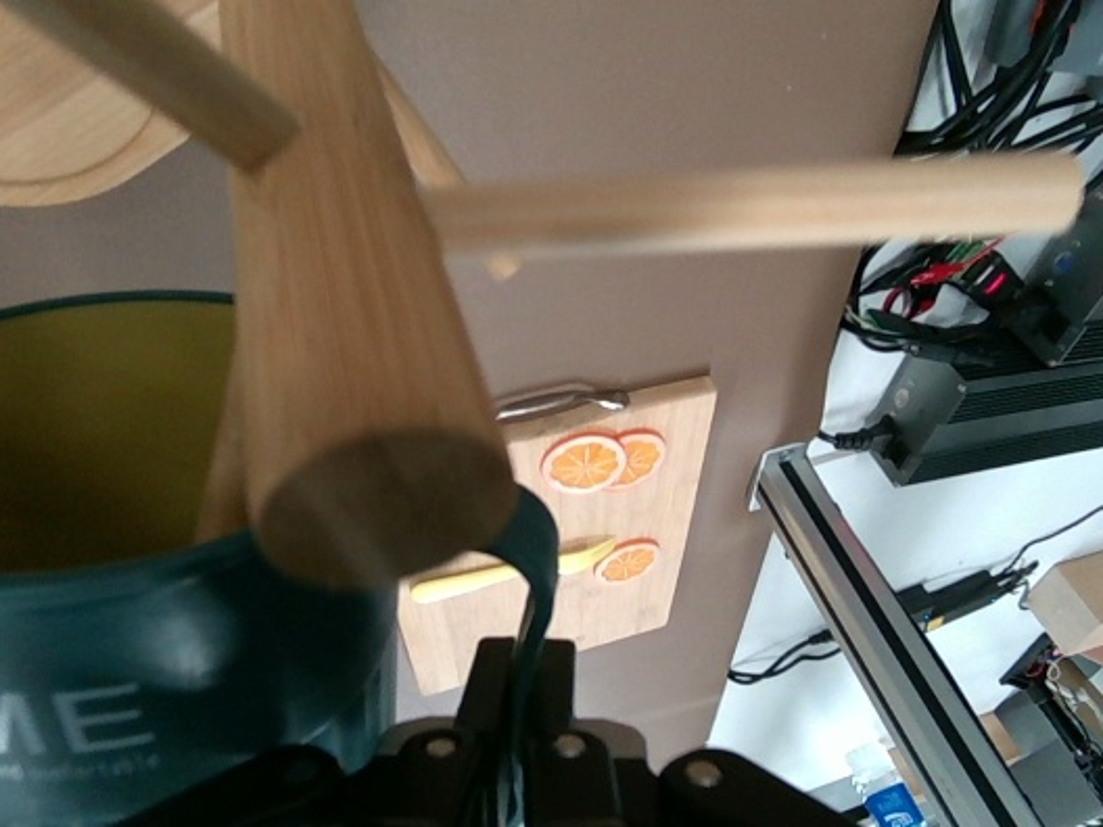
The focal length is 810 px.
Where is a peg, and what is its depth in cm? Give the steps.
Location: (736, 211)
Endpoints: (437, 229), (1084, 189)
Span in the image = sqrt((1084 - 437)**2 + (229 - 189)**2) = 648 px
Actual span ~ 7.5 cm
Depth = focal length * actual span / span in the image = 810 * 7.5 / 648 = 9.4 cm
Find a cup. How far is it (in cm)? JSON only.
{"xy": [90, 717], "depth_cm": 9.8}
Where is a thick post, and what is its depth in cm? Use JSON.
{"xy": [329, 318], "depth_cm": 8.0}
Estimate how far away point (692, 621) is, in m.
0.834
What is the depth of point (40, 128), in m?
0.299
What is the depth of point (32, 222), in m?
0.333
